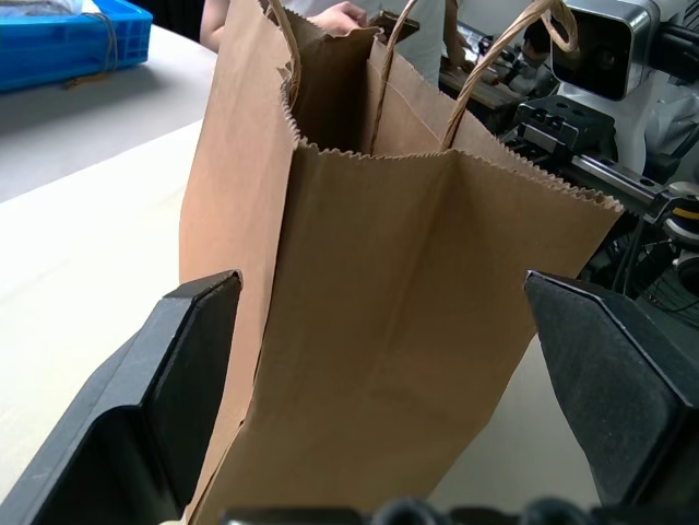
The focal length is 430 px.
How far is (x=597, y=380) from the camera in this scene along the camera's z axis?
0.074 meters

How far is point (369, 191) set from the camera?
9.4 centimetres

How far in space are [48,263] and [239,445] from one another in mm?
184

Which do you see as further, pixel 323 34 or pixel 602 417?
pixel 323 34

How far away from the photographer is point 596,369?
7.4cm

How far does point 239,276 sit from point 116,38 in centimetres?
44.4

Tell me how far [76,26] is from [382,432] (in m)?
0.428

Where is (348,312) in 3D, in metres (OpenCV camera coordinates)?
(0.000, 0.013, 0.110)

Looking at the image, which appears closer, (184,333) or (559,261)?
(184,333)

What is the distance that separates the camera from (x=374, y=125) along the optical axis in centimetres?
19.3

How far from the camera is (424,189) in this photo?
103 mm

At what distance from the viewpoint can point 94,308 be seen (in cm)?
21.8

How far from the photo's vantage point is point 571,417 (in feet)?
0.268

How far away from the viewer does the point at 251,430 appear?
11.5cm

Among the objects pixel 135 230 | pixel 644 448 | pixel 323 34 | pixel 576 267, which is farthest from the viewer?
pixel 135 230

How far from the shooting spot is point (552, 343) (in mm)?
90

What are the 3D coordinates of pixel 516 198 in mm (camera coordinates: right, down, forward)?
(42, -16, 108)

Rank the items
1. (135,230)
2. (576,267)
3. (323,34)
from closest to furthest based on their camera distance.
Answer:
1. (576,267)
2. (323,34)
3. (135,230)

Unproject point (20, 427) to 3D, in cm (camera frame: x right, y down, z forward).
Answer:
(-12.6, 6.3, 16.2)

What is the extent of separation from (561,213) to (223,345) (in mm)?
86

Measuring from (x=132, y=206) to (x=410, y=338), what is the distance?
24.2 cm

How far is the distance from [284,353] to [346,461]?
5.6 cm

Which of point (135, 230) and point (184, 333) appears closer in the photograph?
point (184, 333)
